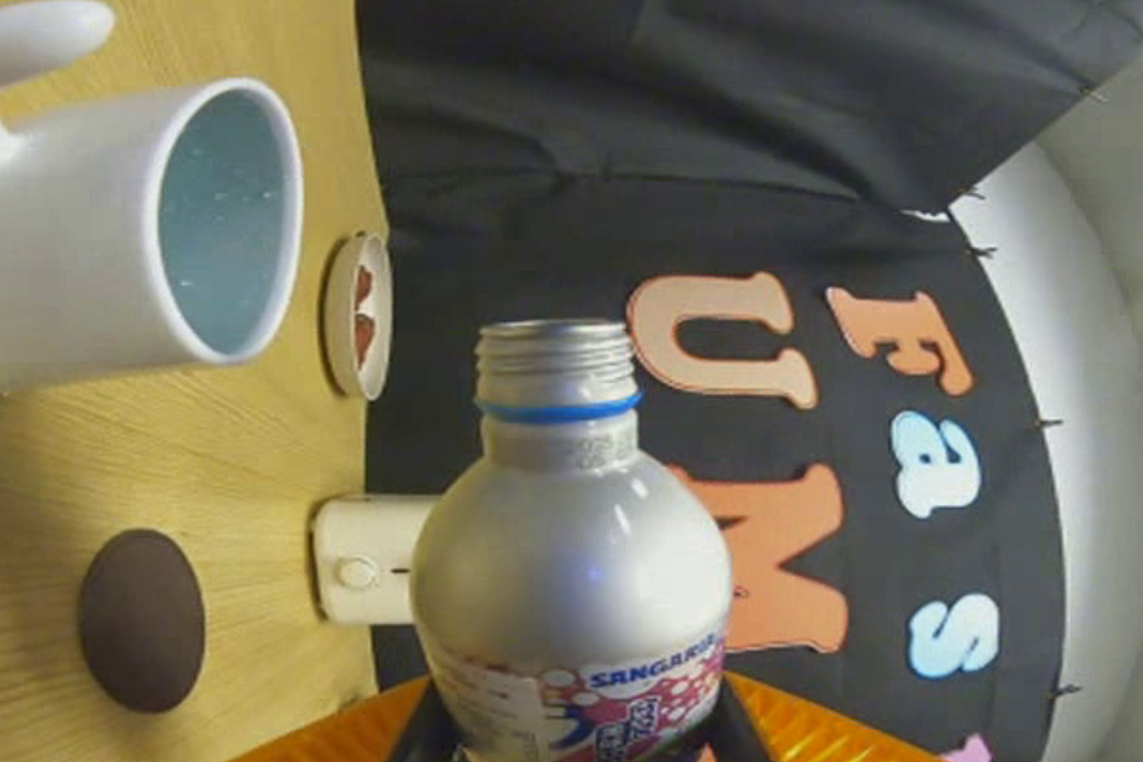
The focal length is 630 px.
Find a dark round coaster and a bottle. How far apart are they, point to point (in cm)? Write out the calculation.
Dark round coaster: at (144, 617), depth ~ 21.0 cm
Bottle: at (571, 550), depth ~ 10.2 cm
Gap across the image ~ 18.5 cm
Depth gap = 21.0 - 10.2 = 10.8 cm
Straight-line distance = sqrt(gap across the image**2 + depth gap**2) = sqrt(18.5**2 + 10.8**2) = 21.4 cm
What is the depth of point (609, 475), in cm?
10.8
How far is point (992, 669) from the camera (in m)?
0.835
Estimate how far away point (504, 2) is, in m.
0.566
